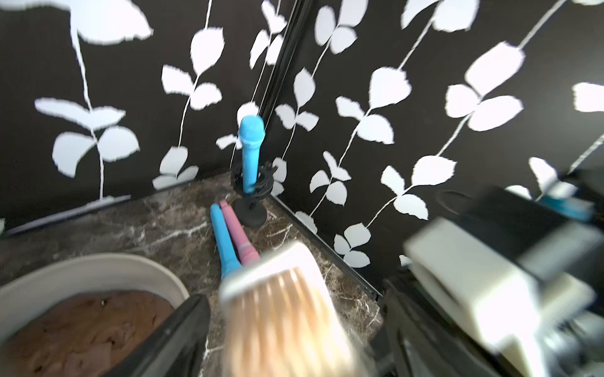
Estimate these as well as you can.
* **the blue handle seen at column 229, row 263 left or right of hand:** Left.
* **side offset the blue microphone seen at column 252, row 124:** 0.079 meters left.
* **the blue microphone seen at column 252, row 124 height off gripper centerline, wrist view:** 0.003 meters up.
